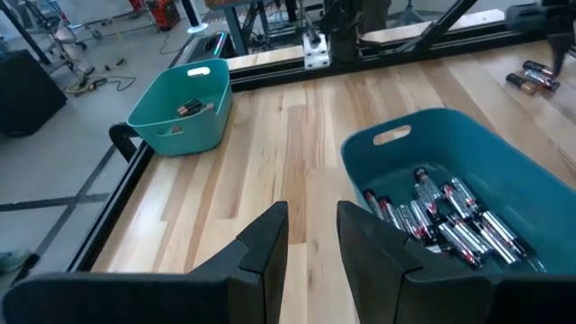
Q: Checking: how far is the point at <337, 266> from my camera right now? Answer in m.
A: Depth: 0.30 metres.
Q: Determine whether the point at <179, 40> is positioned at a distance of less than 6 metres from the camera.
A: Yes
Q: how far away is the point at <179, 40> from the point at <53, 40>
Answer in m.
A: It's about 1.84 metres.
